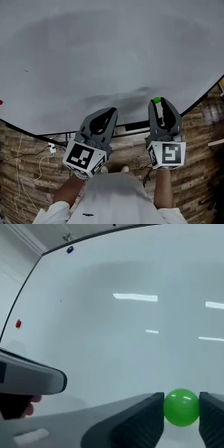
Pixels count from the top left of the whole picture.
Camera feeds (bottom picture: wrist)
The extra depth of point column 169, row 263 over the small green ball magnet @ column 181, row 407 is 5.0 inches.
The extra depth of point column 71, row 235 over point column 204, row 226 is 70.8 inches.
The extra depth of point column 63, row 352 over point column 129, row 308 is 2.5 inches.
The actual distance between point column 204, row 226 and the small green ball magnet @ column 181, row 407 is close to 13.9 inches.
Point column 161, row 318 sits 7.7 inches from the camera.
